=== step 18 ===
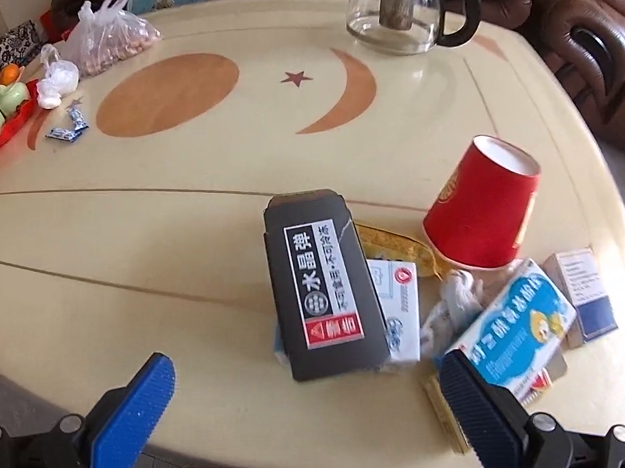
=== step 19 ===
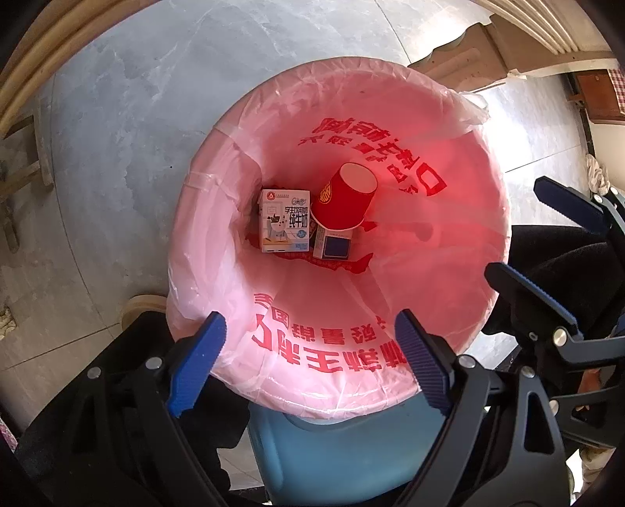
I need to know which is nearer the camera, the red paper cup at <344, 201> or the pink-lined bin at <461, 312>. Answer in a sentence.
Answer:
For the red paper cup at <344, 201> versus the pink-lined bin at <461, 312>, closer to the camera is the pink-lined bin.
